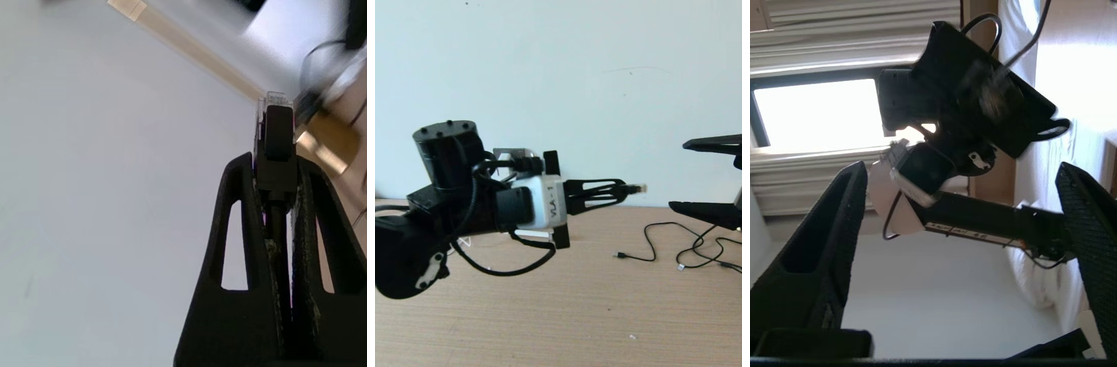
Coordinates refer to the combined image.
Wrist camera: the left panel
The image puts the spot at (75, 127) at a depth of 50 cm.
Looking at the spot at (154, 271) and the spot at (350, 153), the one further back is the spot at (350, 153).
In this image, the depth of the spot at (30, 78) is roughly 50 cm.
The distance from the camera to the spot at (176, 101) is 60 cm.
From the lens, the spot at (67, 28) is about 56 cm away.
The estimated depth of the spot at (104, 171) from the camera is 49 cm.
